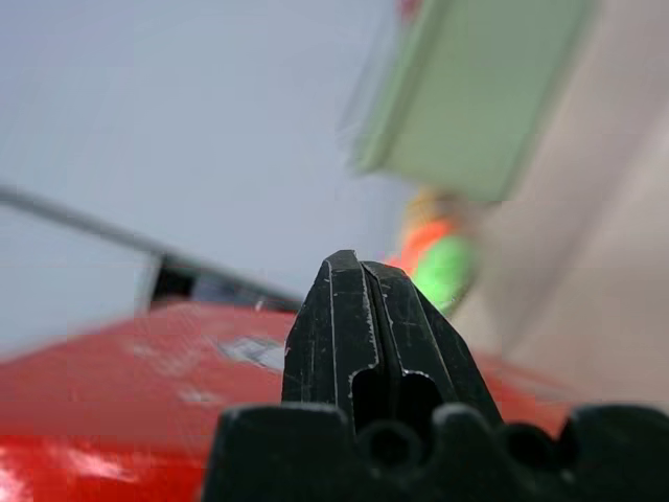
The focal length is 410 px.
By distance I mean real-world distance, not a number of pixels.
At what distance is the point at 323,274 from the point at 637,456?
53 millimetres

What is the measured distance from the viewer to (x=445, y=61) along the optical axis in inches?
13.49

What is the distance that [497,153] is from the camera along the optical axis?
362mm

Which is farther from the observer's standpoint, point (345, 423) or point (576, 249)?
point (576, 249)

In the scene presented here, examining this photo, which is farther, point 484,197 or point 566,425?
point 484,197

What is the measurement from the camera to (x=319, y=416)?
50mm

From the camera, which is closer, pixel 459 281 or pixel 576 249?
pixel 576 249

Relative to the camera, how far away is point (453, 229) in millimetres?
441

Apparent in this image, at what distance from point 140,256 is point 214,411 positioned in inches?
33.87

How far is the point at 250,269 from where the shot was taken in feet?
2.828

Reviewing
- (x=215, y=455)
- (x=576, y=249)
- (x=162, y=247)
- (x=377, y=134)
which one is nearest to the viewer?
(x=215, y=455)

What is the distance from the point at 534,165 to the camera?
0.339 metres

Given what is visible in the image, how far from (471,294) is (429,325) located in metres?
0.320

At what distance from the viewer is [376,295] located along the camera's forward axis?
0.251 feet

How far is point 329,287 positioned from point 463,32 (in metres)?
0.341

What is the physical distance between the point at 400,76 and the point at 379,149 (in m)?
0.061

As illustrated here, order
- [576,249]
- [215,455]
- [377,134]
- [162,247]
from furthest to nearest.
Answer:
1. [162,247]
2. [377,134]
3. [576,249]
4. [215,455]

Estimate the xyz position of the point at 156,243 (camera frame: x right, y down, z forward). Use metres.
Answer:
(-0.360, -0.012, 0.862)

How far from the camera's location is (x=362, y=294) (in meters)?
0.073

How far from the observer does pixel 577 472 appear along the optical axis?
46 millimetres

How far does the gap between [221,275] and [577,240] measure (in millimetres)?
729

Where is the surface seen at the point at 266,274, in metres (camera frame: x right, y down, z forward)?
(-0.130, 0.054, 0.862)

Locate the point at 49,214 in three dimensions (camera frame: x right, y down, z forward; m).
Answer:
(-0.588, -0.071, 0.863)
